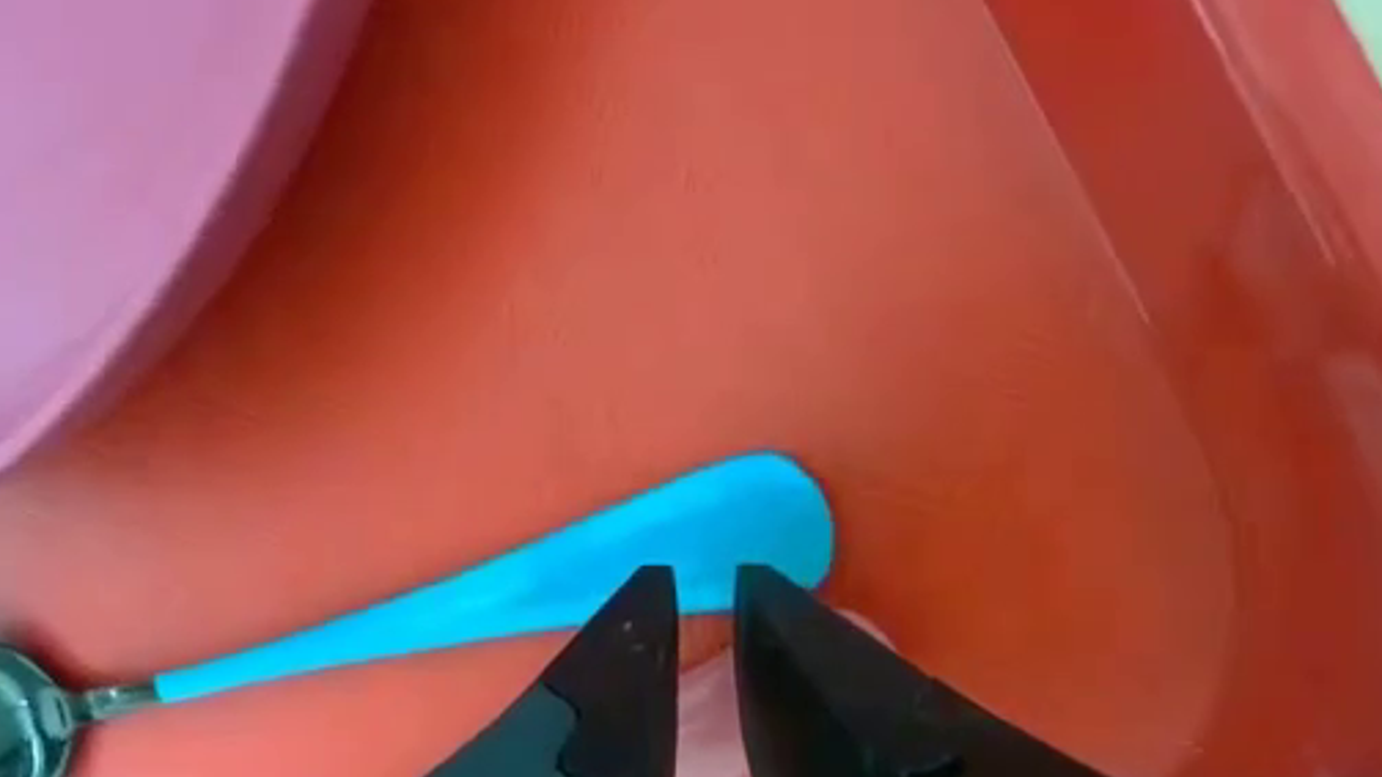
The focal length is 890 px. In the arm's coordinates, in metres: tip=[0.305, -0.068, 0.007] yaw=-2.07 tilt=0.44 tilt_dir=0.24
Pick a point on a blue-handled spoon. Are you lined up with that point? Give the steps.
Blue-handled spoon: pixel (465, 597)
Going straight down, the gripper lands at: (742, 590)
Gap right in the image ≈ -0.043 m
Gap up in the image ≈ -0.003 m
Image right, in the arm's axes = (cos(yaw), sin(yaw)) = (cos(-2.07), sin(-2.07)) = (-0.479, -0.878)
Image up, in the arm's axes = (-sin(yaw), cos(yaw)) = (0.878, -0.479)
Move = gap right × image right + gap up × image up = -0.043 × (-0.479, -0.878) + (-0.003) × (0.878, -0.479) = (0.018, 0.039) m
Target = tip + move = (0.305, -0.068) + (0.018, 0.039) = (0.323, -0.029) m
Length of the move = √(0.018² + 0.039²) = 0.043 m
Lined up (within 0.02 m)? 0.043 ≥ 0.02, so no
